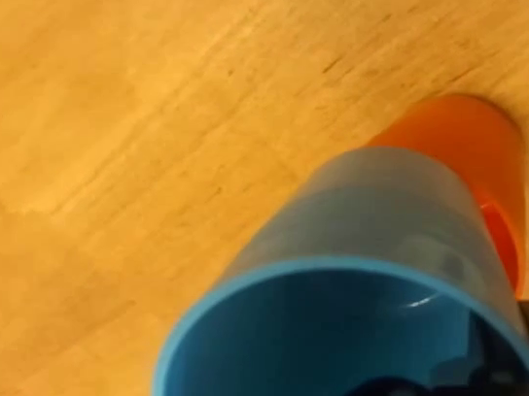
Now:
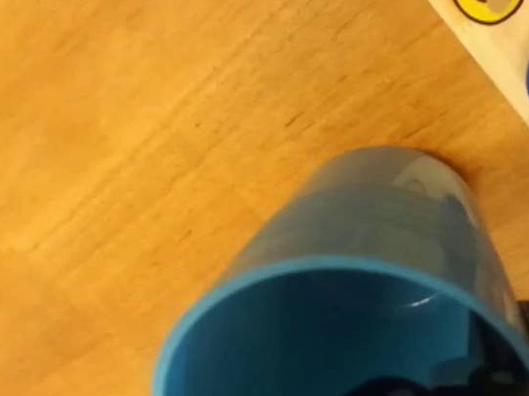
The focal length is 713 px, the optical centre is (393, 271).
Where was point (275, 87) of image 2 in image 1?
[314, 29]
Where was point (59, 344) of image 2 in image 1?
[81, 312]
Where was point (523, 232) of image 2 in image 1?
out of view
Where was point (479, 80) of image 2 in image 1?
out of view
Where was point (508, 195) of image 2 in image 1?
out of view
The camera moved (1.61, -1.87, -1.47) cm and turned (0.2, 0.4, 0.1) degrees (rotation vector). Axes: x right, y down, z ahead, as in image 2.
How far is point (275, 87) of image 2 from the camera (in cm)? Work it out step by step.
Match in image 1: (314, 29)
Lens distortion: small
Without the rotation = (314, 29) rotated by (-0.2, -0.4, -0.1) degrees = (309, 32)
Shift in y = 32 - 87 = -55 px
Pixels from centre = 32 - 271 = -239 px
Depth = (focal length * move down - pixels from centre * move ahead) / shift = (713 * (-1.87) - (-239) * (-1.47)) / (-55) = (-1333.31 - 351.33) / (-55) = -1684.64 / (-55) = 30.6 cm
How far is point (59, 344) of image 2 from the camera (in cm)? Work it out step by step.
Match in image 1: (81, 312)
Lens distortion: small
Without the rotation = (81, 312) rotated by (-0.2, -0.4, -0.1) degrees = (75, 315)
Shift in y = 315 - 344 = -29 px
Pixels from centre = 315 - 271 = 44 px
Depth = (focal length * move down - pixels from centre * move ahead) / shift = (713 * (-1.87) - 44 * (-1.47)) / (-29) = (-1333.31 - (-64.68)) / (-29) = -1268.63 / (-29) = 43.7 cm
